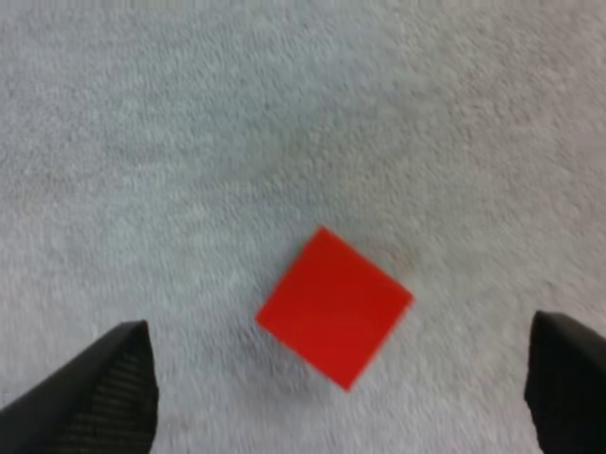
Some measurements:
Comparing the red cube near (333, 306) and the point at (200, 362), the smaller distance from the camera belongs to the red cube near (333, 306).
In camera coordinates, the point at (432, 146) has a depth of 235 mm.
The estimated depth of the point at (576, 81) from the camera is 236 mm.
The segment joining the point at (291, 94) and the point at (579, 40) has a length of 119 mm.
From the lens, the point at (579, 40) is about 237 mm away.
